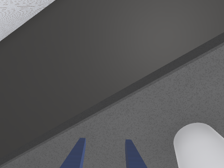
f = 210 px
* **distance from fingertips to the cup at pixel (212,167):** 9.0 centimeters
